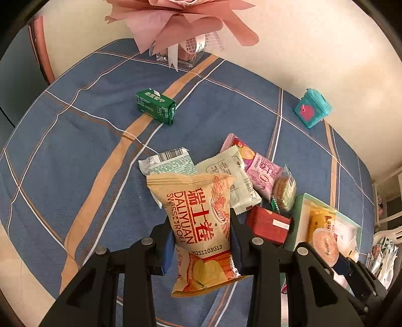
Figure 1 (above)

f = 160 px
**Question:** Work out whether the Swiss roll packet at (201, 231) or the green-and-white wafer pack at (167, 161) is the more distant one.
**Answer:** green-and-white wafer pack

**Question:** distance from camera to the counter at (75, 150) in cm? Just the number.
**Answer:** 19.5

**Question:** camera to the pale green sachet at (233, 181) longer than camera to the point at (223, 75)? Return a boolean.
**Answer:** False

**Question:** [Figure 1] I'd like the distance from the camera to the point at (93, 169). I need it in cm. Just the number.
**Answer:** 19.2

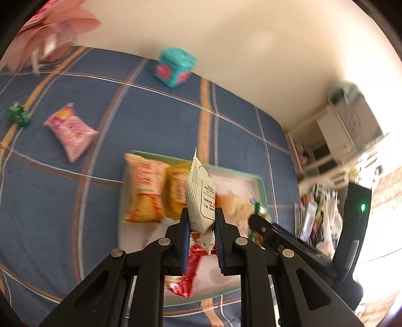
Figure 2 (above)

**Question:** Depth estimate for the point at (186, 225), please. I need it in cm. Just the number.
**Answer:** 9.3

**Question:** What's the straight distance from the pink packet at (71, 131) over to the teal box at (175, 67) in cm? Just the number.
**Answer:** 25.8

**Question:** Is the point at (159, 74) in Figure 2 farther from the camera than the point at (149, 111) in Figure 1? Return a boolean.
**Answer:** True

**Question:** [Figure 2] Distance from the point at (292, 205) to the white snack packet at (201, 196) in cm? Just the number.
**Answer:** 46.7

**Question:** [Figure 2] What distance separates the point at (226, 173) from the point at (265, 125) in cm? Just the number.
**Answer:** 34.6

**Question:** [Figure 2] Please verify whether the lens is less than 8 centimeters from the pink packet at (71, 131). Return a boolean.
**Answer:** False

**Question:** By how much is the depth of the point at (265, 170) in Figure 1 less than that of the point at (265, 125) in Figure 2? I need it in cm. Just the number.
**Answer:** 31.7

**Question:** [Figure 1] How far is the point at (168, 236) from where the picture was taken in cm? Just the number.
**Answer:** 8.4

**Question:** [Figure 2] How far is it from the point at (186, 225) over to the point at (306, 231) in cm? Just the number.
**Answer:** 48.8

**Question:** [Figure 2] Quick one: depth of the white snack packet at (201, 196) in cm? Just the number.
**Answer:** 10.7

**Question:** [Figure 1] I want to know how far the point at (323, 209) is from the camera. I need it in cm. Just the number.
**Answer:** 20.4

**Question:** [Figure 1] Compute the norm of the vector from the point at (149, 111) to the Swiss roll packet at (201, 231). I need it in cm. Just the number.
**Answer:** 22.0

